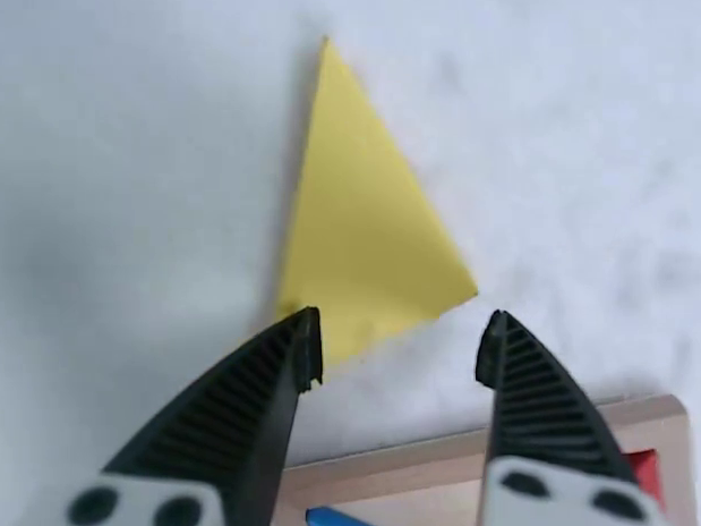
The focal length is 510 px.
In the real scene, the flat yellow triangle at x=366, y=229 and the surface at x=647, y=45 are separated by 8.5 cm, point to point.
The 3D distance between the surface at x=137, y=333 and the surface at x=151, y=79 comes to 8.2 cm.
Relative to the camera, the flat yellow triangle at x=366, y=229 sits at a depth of 15.2 cm.
